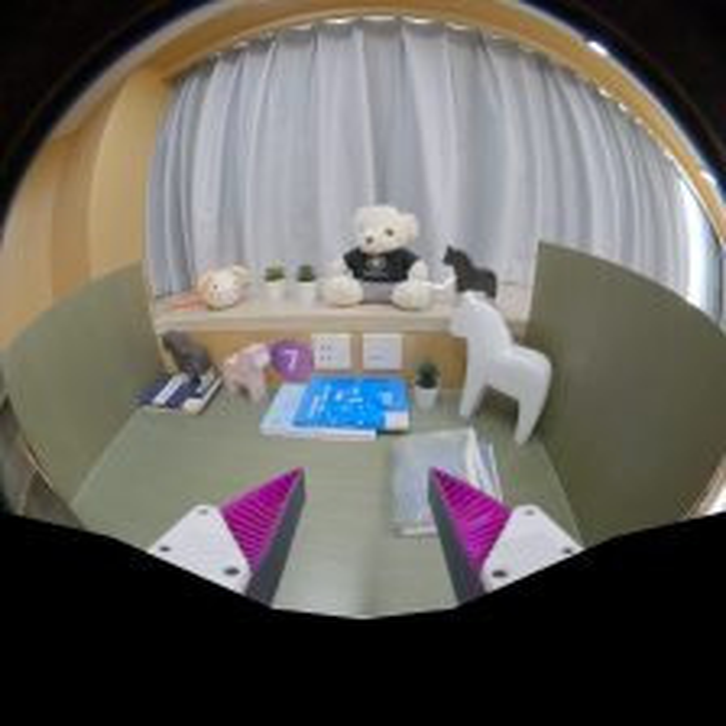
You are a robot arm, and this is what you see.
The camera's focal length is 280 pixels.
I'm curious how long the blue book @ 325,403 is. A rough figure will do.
approx. 9in
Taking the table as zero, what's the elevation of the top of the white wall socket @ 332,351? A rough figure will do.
approx. 6in
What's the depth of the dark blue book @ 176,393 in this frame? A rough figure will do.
approx. 26in
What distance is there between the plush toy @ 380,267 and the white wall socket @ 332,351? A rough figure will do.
approx. 9in
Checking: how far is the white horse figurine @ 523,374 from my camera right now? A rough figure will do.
approx. 18in
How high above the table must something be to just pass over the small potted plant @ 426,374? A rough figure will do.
approx. 4in
